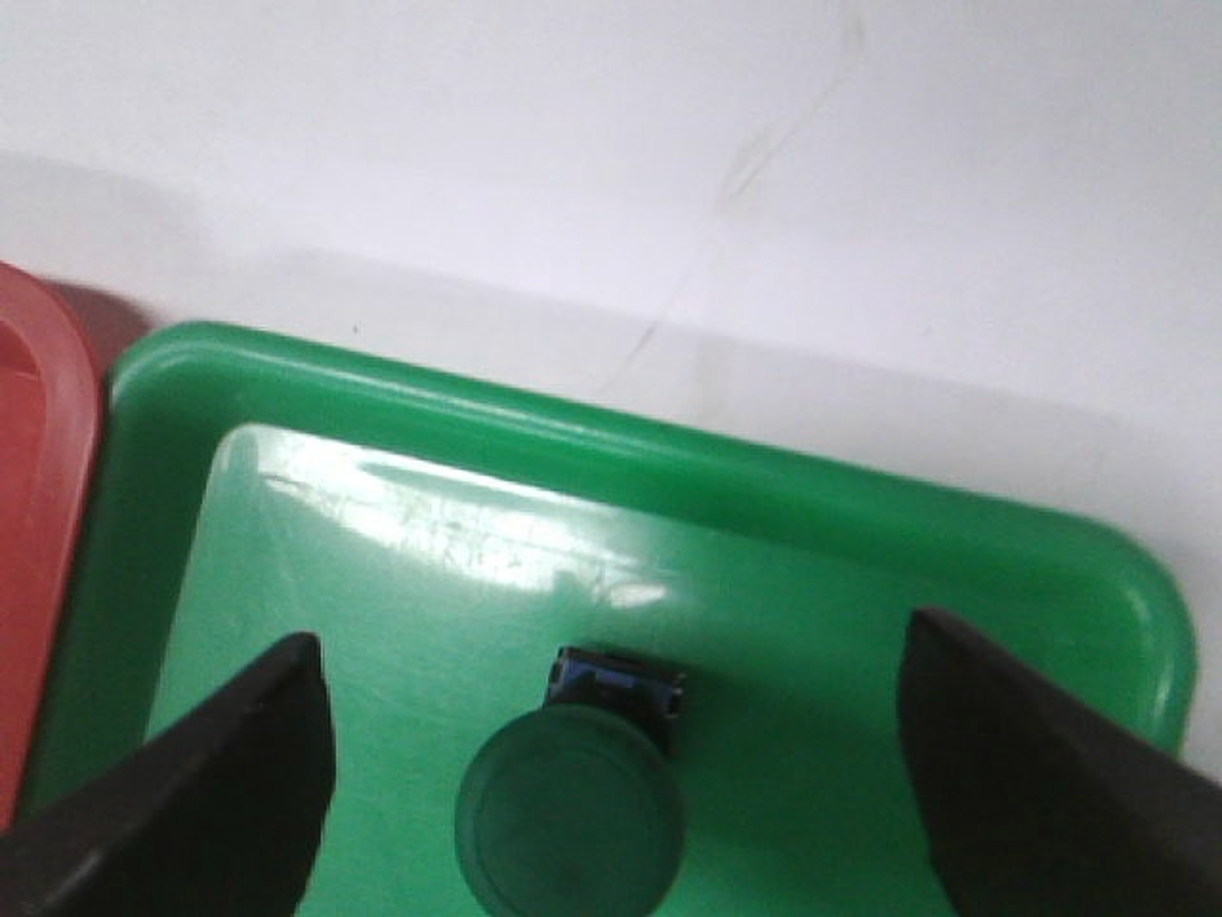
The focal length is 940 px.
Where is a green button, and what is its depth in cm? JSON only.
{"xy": [569, 816], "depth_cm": 15.2}
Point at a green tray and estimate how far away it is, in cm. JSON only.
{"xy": [455, 526], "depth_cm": 23.5}
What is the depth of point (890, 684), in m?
0.22
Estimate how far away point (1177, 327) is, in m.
0.22
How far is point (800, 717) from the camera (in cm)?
22.5
